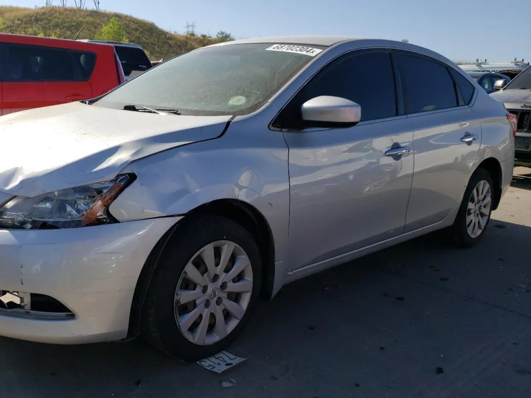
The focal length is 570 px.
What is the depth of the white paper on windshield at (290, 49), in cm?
363.9
